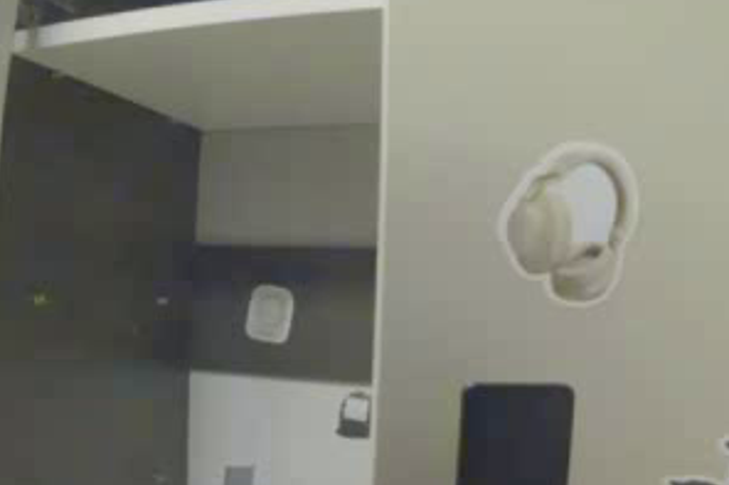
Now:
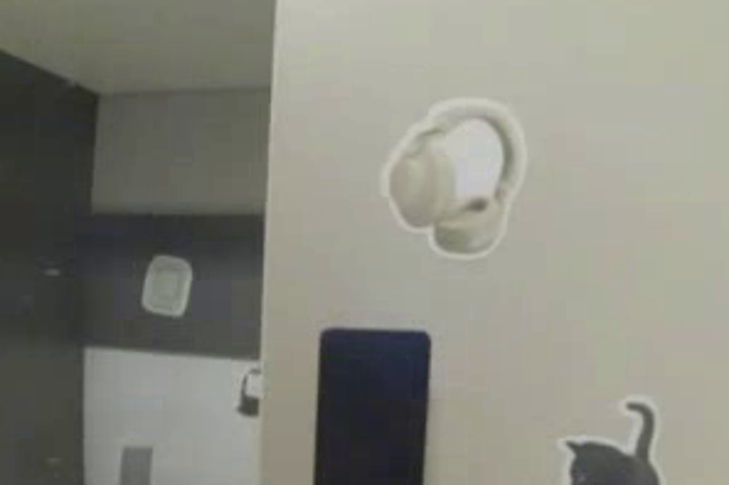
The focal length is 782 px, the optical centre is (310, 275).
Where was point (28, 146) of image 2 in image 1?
[138, 183]
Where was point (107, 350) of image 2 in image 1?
[210, 374]
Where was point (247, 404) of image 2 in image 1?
[348, 427]
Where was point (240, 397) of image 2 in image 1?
[339, 419]
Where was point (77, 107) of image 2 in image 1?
[182, 144]
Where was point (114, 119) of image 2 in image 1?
[216, 155]
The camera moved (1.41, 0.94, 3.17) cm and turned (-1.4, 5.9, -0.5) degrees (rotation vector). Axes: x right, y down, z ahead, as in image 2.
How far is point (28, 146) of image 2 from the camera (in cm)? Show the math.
Match in image 1: (138, 183)
Lens distortion: too large to triangulate
Depth ≈ 53.7 cm
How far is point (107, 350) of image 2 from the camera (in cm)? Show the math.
Match in image 1: (210, 374)
Lens distortion: too large to triangulate
Depth ≈ 64.3 cm
